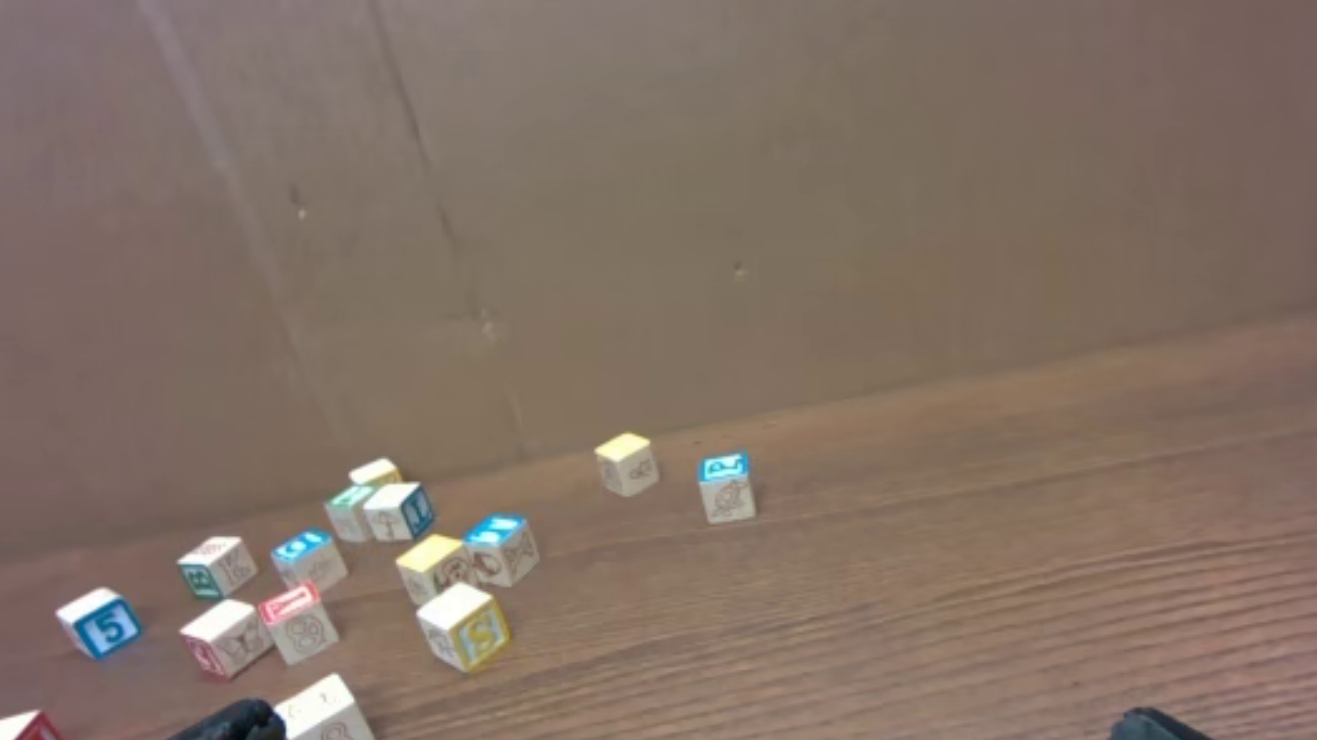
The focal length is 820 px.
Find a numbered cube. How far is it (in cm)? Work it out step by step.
Position in the image: (101, 623)
Edges: (84, 594), (115, 649)
Size in pixels = sqrt((115 - 84)^2 + (649 - 594)^2) = 63 px
Physical size ≈ 4.0 cm
Distance from the camera = focal length * physical size / size in pixels = 820 * 4.0 / 63 = 52.1 cm
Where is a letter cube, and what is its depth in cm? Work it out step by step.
Position in the image: (229, 640)
Edges: (196, 660), (258, 618)
Size in pixels = sqrt((258 - 196)^2 + (660 - 618)^2) = 75 px
Physical size ≈ 4.0 cm
Distance from the camera = focal length * physical size / size in pixels = 820 * 4.0 / 75 = 43.7 cm
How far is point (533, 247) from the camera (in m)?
0.575
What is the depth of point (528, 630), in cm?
43.7
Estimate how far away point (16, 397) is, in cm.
63.1
